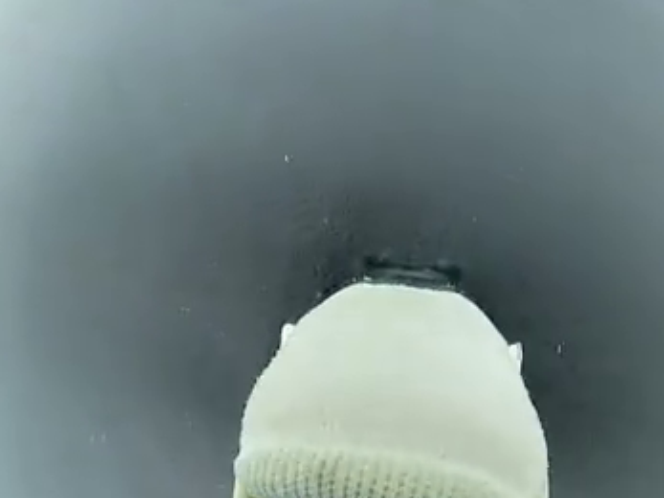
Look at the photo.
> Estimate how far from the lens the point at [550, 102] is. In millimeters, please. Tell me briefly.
Roughly 160 mm.
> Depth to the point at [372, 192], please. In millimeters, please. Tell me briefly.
164 mm.
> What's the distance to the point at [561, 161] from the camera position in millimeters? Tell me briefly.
About 155 mm.
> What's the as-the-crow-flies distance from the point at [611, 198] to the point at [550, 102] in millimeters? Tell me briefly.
They're about 52 mm apart.
